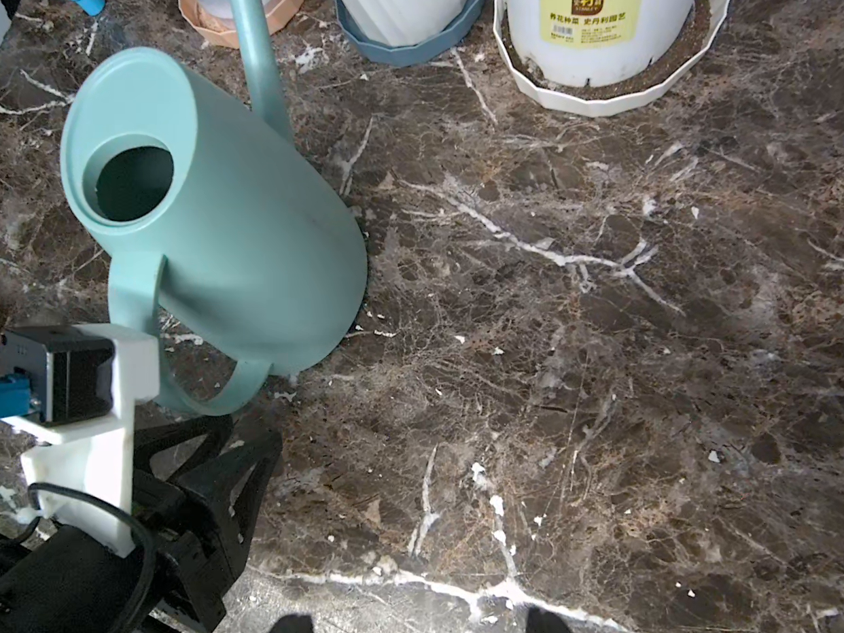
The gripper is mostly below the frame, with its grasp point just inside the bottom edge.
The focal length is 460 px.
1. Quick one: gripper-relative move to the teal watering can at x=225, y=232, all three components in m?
0.097 left, 0.042 up and 0.174 forward
